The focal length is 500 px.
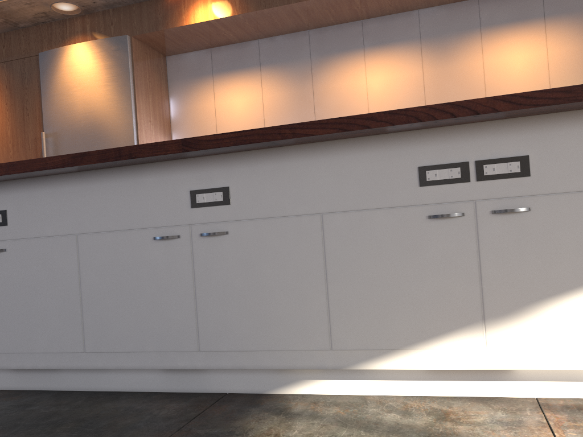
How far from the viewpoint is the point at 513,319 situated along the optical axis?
5.29ft

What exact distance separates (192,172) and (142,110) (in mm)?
2906

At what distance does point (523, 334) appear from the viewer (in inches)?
63.2

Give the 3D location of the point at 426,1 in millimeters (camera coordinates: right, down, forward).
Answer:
(930, -1874, 4150)

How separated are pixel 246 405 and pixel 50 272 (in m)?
1.01

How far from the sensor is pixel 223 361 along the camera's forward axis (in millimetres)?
1887

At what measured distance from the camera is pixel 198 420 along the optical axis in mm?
1669

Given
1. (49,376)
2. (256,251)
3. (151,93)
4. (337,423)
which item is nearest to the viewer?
(337,423)

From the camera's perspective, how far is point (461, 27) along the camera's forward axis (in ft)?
13.8

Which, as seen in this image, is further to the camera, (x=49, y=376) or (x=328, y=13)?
(x=328, y=13)

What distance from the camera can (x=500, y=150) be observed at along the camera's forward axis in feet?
5.31

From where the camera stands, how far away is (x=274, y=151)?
5.98ft

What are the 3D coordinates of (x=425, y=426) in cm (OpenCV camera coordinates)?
(33, 58, 148)

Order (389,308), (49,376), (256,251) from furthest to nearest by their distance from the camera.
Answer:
(49,376) → (256,251) → (389,308)

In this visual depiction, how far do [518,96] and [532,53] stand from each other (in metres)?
2.98

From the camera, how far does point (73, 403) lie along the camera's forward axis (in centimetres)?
195

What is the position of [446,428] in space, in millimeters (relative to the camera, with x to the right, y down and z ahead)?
(386, 574, 1455)

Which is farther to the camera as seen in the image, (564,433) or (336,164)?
(336,164)

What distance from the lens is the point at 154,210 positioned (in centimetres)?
196

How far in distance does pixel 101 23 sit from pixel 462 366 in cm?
434

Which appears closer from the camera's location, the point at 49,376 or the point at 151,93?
the point at 49,376

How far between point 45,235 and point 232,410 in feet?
3.56

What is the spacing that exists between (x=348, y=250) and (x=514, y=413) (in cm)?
73
